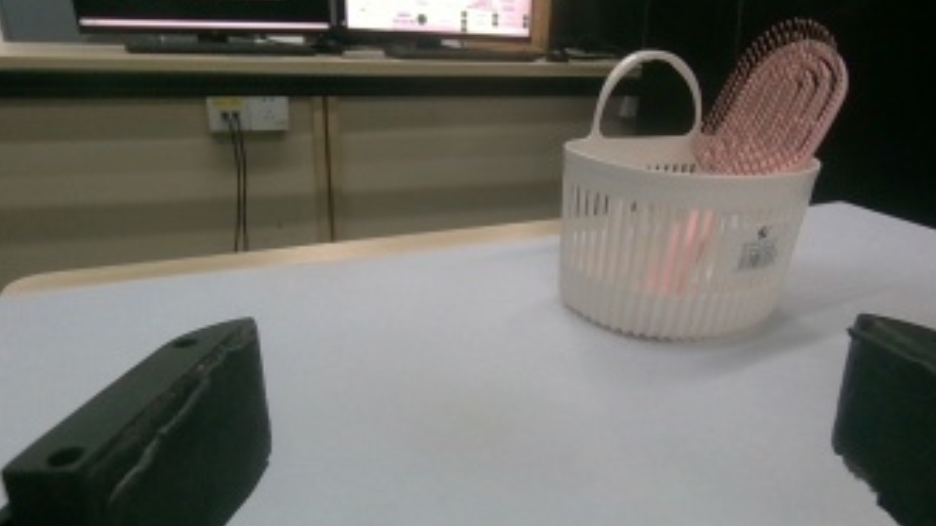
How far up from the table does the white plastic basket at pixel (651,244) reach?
9.9 cm
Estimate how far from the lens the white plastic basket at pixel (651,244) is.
33.7 cm
